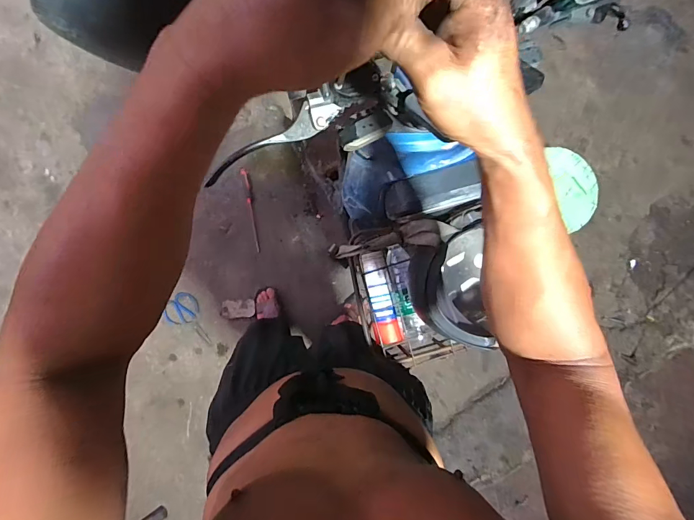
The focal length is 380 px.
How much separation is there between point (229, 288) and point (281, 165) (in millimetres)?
495

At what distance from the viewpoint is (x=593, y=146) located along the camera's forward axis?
4.907ft

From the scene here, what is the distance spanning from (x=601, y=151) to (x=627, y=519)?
1.64 m

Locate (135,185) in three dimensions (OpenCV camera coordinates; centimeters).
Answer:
(-10.3, -3.6, 18.3)

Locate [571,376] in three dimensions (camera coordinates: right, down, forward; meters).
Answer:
(0.172, 0.089, 0.289)

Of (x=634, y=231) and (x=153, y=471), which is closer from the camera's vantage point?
(x=153, y=471)

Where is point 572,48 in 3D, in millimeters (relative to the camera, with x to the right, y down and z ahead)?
(941, -882, 1569)

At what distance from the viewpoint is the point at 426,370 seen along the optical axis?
4.641 ft

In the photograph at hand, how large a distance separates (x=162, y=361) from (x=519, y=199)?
138.2cm

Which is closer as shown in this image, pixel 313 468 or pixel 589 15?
pixel 313 468

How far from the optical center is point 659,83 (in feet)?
4.86

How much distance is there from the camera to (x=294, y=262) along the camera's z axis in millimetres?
1400

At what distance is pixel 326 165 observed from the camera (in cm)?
109.3

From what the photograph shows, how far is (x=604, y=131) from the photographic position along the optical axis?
4.854 feet

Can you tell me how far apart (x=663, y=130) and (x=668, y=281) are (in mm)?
568

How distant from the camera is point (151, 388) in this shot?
4.347 feet

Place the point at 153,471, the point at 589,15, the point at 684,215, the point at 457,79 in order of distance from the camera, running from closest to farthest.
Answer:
the point at 457,79 → the point at 589,15 → the point at 153,471 → the point at 684,215

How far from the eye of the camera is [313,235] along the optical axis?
139.6 cm

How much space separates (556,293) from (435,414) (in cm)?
125.2

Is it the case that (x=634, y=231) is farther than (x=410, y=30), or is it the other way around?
(x=634, y=231)

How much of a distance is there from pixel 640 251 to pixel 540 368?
149.2 centimetres

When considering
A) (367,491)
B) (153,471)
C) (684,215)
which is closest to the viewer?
(367,491)

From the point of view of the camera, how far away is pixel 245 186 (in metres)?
1.36
